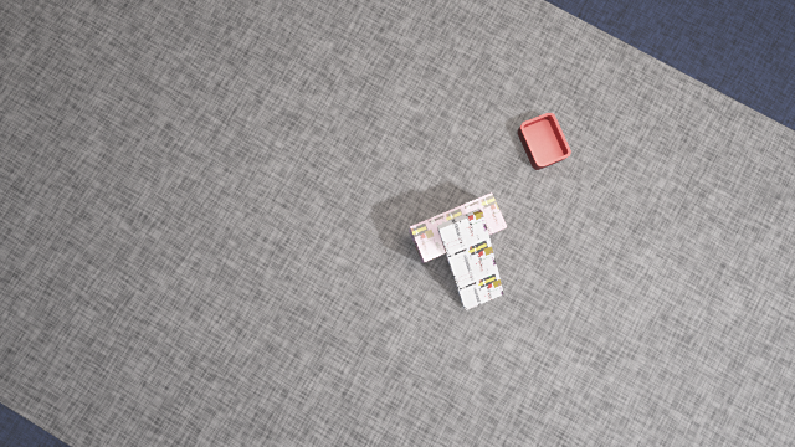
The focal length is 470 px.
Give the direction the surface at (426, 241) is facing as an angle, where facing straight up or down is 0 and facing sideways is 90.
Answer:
about 0°
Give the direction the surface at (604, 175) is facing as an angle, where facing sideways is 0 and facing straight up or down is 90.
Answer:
about 90°
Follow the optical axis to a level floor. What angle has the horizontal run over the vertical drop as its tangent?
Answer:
about 7°
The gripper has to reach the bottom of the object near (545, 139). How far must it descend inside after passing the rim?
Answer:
about 2 cm
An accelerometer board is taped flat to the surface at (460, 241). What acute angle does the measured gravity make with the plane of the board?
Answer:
about 52°
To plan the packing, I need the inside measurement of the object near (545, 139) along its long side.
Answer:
about 7 cm
